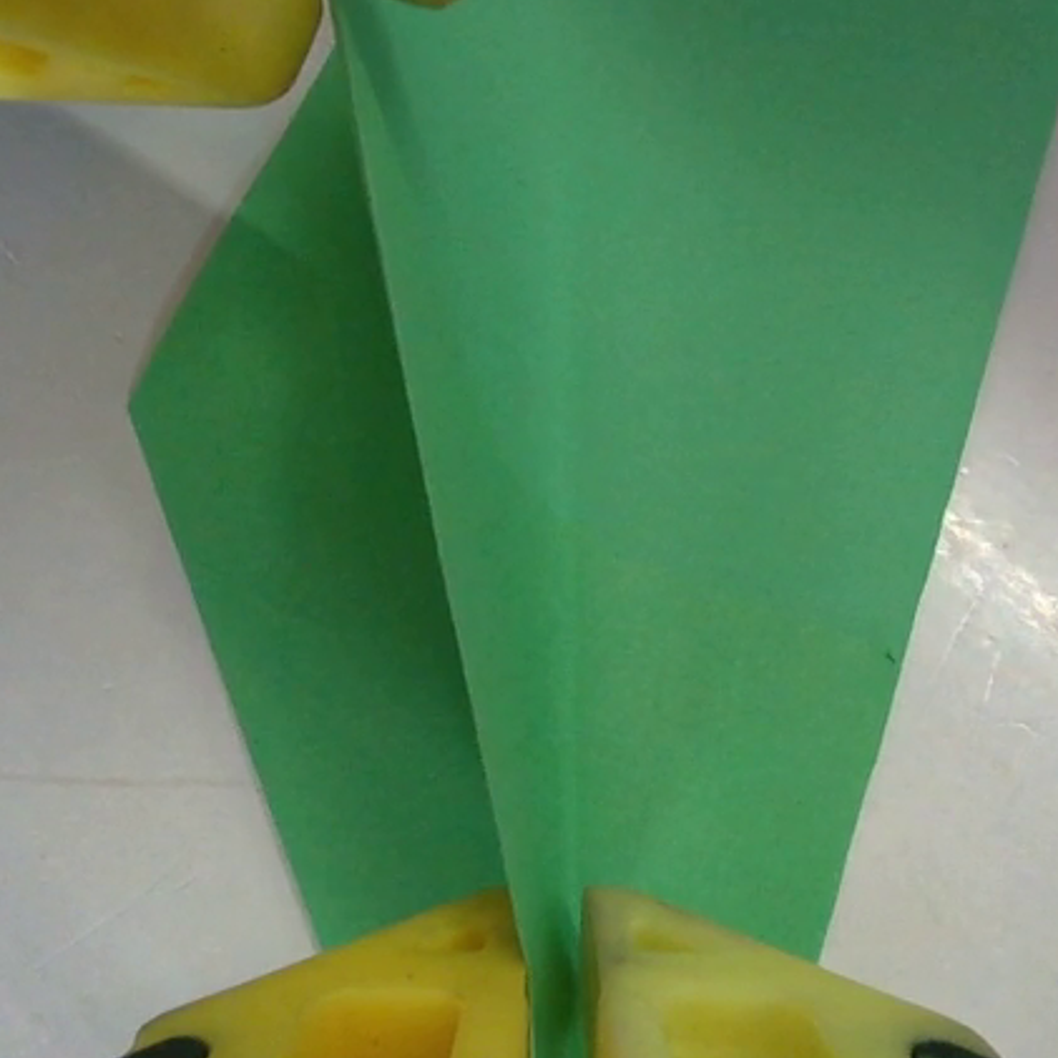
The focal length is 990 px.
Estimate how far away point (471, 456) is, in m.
0.116
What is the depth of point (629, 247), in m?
0.124
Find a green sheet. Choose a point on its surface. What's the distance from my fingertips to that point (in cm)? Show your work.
Where the fingertips would meet: pixel (562, 936), depth ≈ 9.4 cm
Green sheet: pixel (694, 224), depth ≈ 12.5 cm
Forward = object depth − fingertip depth = 12.5 − 9.4 = 3.1 cm
Right of the fingertips ≈ 1.7 cm
Down from the fingertips ≈ -7.9 cm
Straight-line distance = √(forward² + right² + down²) = √(3.1² + 1.7² + (-7.9)²) = 8.7 cm
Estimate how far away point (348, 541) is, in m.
0.114
